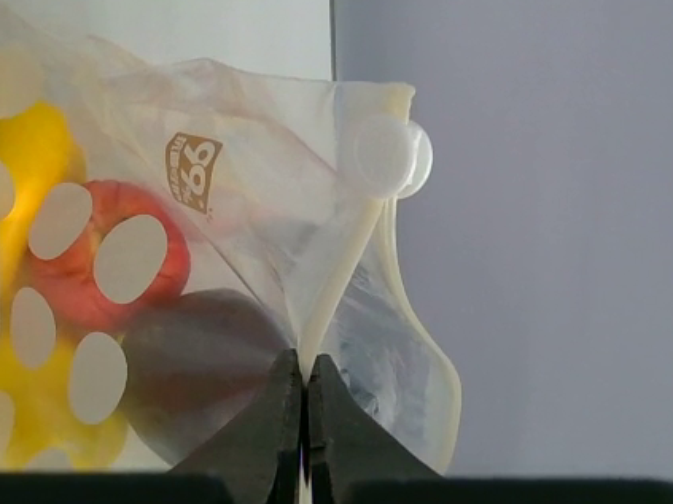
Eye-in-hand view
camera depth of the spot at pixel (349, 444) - 3.5 inches.
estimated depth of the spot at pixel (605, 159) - 21.0 inches.
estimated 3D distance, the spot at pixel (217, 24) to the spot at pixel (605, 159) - 13.2 inches.
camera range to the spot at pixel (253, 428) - 3.8 inches.
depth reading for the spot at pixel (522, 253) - 23.2 inches.
